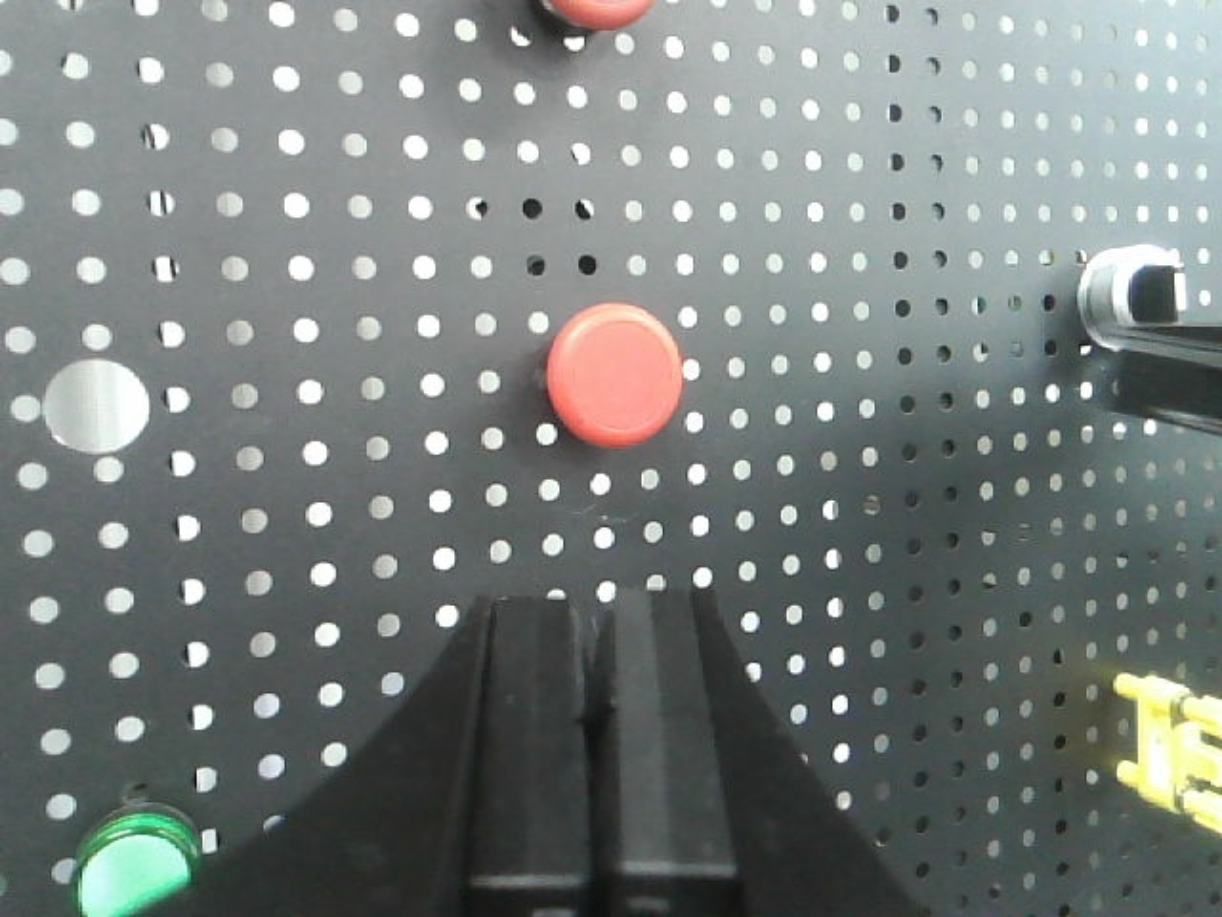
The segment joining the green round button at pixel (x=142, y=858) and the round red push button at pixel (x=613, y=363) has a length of 161 mm.
